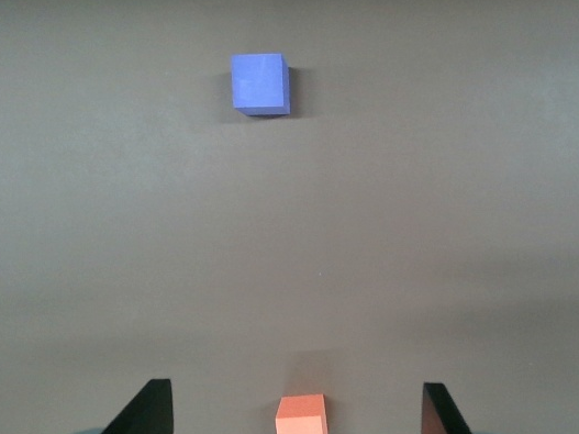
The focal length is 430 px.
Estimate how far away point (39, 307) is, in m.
0.602
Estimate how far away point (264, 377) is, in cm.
60.7
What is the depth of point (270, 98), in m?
0.495
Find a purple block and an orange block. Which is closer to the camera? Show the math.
Purple block: pixel (260, 84), depth ≈ 49.2 cm
Orange block: pixel (302, 427), depth ≈ 55.4 cm
Depths: 49.2 < 55.4
Closer: purple block
